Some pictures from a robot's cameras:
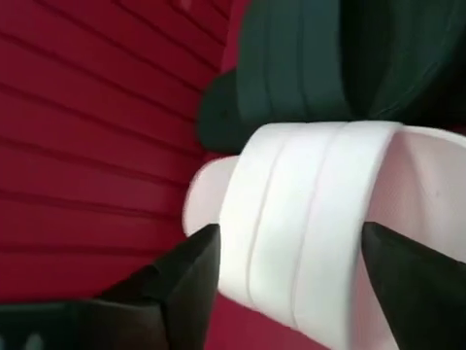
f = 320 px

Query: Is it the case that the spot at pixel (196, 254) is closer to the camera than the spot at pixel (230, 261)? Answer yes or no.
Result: Yes.
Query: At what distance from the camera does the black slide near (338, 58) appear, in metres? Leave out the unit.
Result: 0.148
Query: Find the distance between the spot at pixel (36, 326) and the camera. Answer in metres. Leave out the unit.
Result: 0.038
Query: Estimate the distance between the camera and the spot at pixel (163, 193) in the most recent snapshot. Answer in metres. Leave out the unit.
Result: 0.295
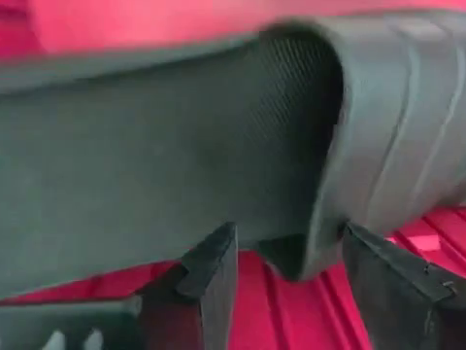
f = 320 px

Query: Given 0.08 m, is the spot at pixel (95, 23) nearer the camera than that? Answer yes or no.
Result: No.
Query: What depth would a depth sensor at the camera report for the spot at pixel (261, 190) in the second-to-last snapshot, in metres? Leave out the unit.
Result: 0.145
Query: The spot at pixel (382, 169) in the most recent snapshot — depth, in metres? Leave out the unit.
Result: 0.114
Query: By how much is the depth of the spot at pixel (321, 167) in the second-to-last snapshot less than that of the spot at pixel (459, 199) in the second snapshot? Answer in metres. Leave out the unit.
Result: 0.069
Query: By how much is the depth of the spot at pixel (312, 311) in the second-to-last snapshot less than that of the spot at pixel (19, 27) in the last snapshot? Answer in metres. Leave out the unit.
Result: 0.078
